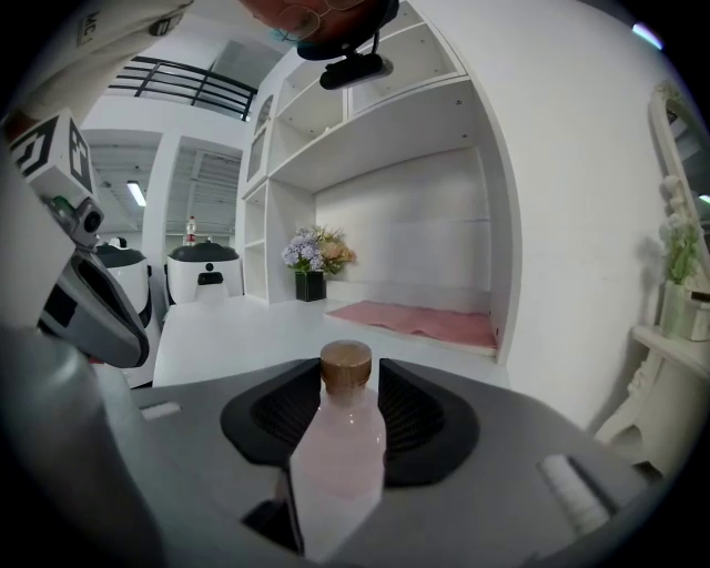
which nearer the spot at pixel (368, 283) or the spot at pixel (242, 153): spot at pixel (368, 283)
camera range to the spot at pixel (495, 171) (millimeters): 218
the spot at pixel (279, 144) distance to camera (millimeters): 547
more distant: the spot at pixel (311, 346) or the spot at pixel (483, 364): spot at pixel (311, 346)
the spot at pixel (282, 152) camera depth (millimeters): 566
